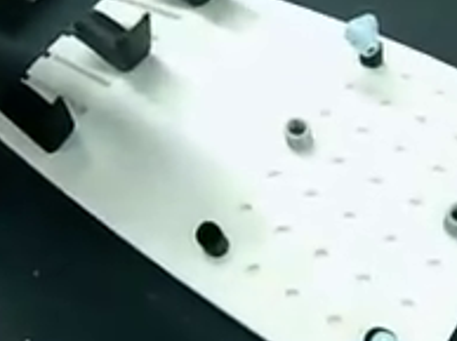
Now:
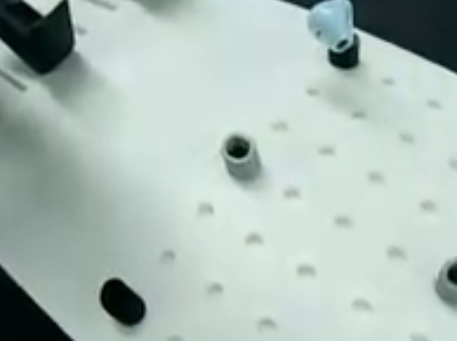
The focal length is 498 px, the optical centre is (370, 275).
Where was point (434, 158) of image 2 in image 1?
[442, 133]
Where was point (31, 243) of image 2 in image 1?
[130, 202]
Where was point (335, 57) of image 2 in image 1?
[365, 60]
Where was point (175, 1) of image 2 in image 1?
[232, 13]
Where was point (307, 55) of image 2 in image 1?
[344, 57]
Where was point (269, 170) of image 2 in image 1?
[320, 144]
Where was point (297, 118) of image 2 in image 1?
[339, 106]
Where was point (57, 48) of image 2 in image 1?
[138, 52]
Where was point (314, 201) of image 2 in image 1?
[354, 166]
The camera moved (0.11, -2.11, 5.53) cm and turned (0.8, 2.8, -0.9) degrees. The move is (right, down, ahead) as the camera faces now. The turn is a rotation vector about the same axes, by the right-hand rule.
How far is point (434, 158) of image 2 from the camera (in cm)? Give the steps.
Match in image 1: (442, 133)
Lens distortion: too large to triangulate
Depth ≈ 16.5 cm
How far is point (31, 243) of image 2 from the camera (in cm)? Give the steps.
Match in image 1: (130, 202)
Lens distortion: too large to triangulate
Depth ≈ 14.8 cm
